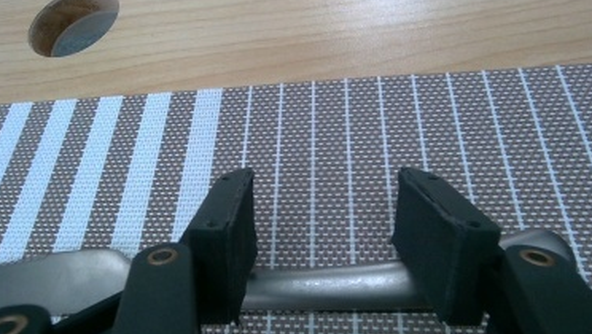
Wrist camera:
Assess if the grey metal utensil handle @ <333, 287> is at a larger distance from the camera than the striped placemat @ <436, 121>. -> No
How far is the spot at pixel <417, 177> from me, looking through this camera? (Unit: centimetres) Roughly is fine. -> The spot at pixel <417, 177> is at a depth of 9cm.
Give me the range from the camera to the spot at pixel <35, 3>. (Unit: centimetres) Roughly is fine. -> In camera coordinates, the spot at pixel <35, 3> has a depth of 19cm.
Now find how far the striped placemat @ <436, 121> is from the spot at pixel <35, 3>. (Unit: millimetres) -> A straight line from the spot at pixel <35, 3> to the striped placemat @ <436, 121> would be 218mm long.
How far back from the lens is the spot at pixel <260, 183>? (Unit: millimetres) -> From the viewpoint of this photo, the spot at pixel <260, 183> is 123mm away.
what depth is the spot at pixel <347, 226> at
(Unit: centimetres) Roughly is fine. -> The spot at pixel <347, 226> has a depth from the camera of 11cm.
